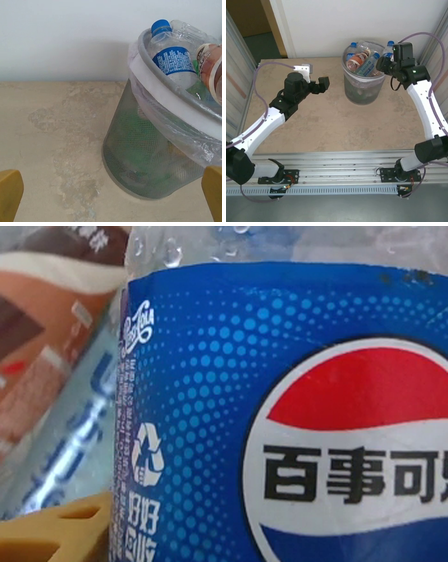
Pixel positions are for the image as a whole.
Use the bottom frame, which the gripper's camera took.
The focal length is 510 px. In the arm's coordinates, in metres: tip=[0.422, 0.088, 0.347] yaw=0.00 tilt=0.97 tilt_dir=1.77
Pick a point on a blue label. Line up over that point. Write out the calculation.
Blue label: at (311, 448)
Where the gripper would land: (292, 511)
Offset right in the picture: about 0.015 m
Offset up in the picture: about 0.001 m
Picture right, in the arm's axes = (cos(yaw), sin(yaw)) = (cos(0.00), sin(0.00)) = (1.000, 0.000)
Picture up, in the arm's axes = (-sin(yaw), cos(yaw)) = (0.000, 1.000)
Move = offset right * picture right + offset up * picture up = 0.015 * (1.000, 0.000) + 0.001 * (0.000, 1.000) = (0.015, 0.001) m
Goal = tip + move = (0.422, 0.088) + (0.015, 0.001) = (0.437, 0.089) m
Distance to move = sqrt(0.015^2 + 0.001^2) = 0.015 m
Lined up before the move (within 0.02 m)? 0.015 < 0.02, so yes
